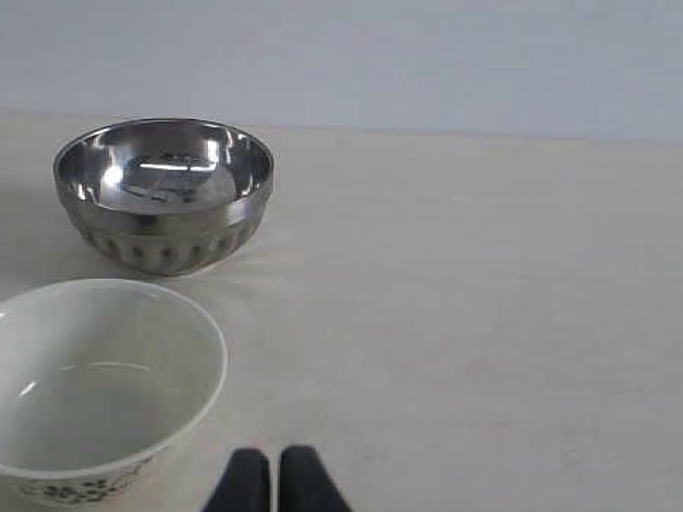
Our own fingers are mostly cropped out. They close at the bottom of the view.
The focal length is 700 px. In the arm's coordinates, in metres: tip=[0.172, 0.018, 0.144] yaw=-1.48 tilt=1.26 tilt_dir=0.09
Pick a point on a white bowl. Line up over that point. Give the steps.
White bowl: pixel (78, 386)
Where the gripper would land: below the image
Error right in the image: about -0.098 m
Error up in the image: about 0.188 m
Image right, in the arm's axes = (cos(yaw), sin(yaw)) = (cos(-1.48), sin(-1.48)) = (0.091, -0.996)
Image up, in the arm's axes = (-sin(yaw), cos(yaw)) = (0.996, 0.091)
Move = error right * image right + error up * image up = -0.098 * (0.091, -0.996) + 0.188 * (0.996, 0.091) = (0.178, 0.115) m
Target = tip + move = (0.172, 0.018) + (0.178, 0.115) = (0.350, 0.133) m
Length of the move = sqrt(0.178^2 + 0.115^2) = 0.212 m
Lined up to begin with (within 0.02 m)? 0.212 >= 0.02, so no
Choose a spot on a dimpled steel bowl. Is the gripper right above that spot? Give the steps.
Dimpled steel bowl: pixel (164, 191)
Where the gripper would land: below the image
Error right in the image: about -0.071 m
Error up in the image: about 0.352 m
Image right, in the arm's axes = (cos(yaw), sin(yaw)) = (cos(-1.48), sin(-1.48)) = (0.091, -0.996)
Image up, in the arm's axes = (-sin(yaw), cos(yaw)) = (0.996, 0.091)
Move = error right * image right + error up * image up = -0.071 * (0.091, -0.996) + 0.352 * (0.996, 0.091) = (0.344, 0.103) m
Target = tip + move = (0.172, 0.018) + (0.344, 0.103) = (0.516, 0.121) m
Length of the move = sqrt(0.344^2 + 0.103^2) = 0.359 m
Lined up (within 0.02 m)? 0.359 >= 0.02, so no
